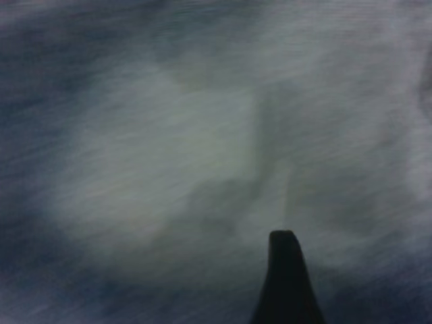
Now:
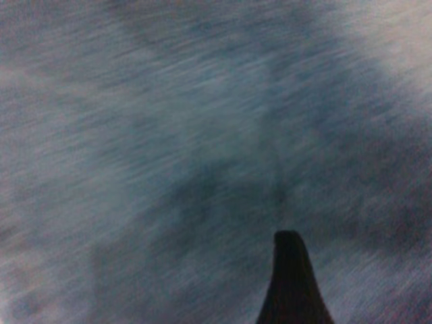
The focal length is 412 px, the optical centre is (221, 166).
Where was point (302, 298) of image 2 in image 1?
on the gripper
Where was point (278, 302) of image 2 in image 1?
on the gripper
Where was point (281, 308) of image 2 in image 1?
on the gripper
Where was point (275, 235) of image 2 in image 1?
on the gripper
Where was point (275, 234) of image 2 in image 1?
on the gripper
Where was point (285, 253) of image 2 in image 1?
on the gripper
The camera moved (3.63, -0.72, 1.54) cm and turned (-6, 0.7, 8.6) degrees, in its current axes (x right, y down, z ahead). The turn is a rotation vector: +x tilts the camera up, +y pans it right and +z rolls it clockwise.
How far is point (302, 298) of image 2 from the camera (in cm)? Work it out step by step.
Same point in image 1: it moves with the camera, so can't triangulate
Estimated depth ≈ 8.9 cm
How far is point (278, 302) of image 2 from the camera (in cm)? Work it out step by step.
Same point in image 1: it moves with the camera, so can't triangulate
Estimated depth ≈ 8.7 cm
